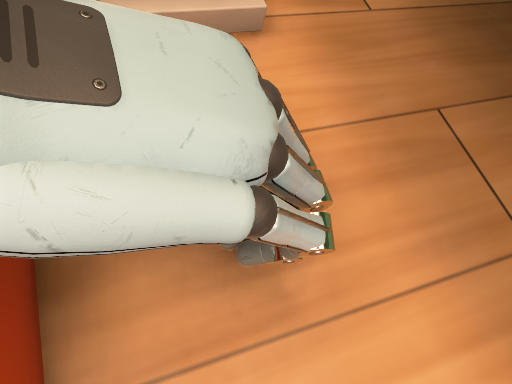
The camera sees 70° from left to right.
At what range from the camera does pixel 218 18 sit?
29.7 cm

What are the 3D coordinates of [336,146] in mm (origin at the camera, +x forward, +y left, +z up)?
(277, -60, 34)

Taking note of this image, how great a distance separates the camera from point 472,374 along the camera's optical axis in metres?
0.213

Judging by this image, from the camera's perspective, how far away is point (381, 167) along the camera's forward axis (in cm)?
27.5

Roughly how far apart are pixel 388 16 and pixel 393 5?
0.022 meters

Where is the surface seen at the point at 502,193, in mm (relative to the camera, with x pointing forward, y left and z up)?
(285, -191, -1)

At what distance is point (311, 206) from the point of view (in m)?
0.168

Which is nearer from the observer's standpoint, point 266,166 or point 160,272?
point 266,166

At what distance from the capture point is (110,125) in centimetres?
8.6

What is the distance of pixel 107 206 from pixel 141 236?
0.011 metres

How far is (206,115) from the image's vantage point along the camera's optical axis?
10.0 centimetres

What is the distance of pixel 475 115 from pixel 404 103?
0.067 m

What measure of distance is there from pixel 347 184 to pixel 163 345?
0.158m

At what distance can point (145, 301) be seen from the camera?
20.0cm

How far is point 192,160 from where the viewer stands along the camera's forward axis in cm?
9.8

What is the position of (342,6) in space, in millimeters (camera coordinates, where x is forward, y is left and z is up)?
(364, -85, 183)

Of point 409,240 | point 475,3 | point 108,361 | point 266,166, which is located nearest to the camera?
point 266,166

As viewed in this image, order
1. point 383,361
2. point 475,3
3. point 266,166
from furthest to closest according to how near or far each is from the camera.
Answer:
point 475,3 > point 383,361 > point 266,166

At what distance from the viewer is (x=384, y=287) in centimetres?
22.9

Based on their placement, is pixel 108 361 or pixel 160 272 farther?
pixel 160 272

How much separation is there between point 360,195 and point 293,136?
0.119 metres

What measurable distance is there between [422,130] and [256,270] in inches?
7.33

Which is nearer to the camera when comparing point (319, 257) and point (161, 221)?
point (161, 221)
